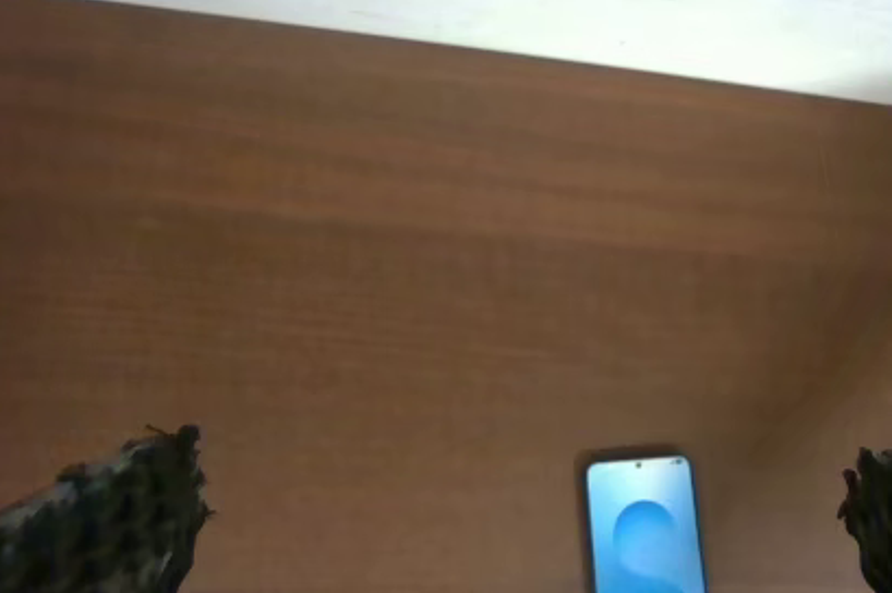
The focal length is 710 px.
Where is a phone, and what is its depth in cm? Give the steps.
Location: (642, 511)
Edge pixels: (591, 545), (697, 537)
Span in pixels = √((697 - 591)² + (545 - 537)²) = 106 px
True span ≈ 7.2 cm
Distance from the camera = focal length · true span / span in pixels = 710 · 7.2 / 106 = 48.2 cm
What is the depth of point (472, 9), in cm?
50.9
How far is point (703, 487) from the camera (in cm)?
49.0
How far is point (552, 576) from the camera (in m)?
0.454
